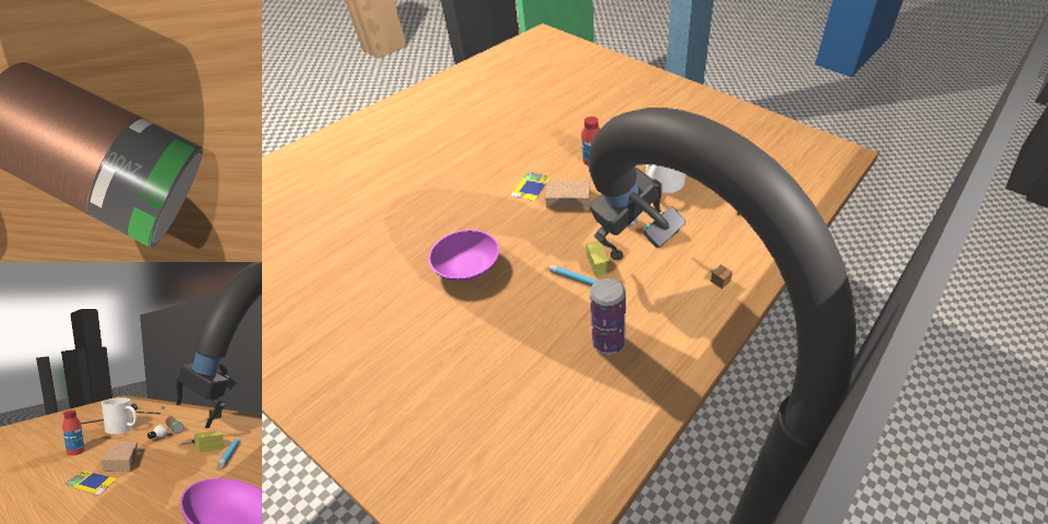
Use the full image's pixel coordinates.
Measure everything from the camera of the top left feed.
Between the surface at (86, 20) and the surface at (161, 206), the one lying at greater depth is the surface at (86, 20).
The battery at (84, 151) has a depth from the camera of 14.7 centimetres.
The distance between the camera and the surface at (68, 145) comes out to 14.9 centimetres.
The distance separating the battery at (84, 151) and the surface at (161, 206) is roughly 2.6 centimetres.
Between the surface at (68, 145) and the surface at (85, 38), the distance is 3.6 centimetres.
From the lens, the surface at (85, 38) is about 16.5 centimetres away.
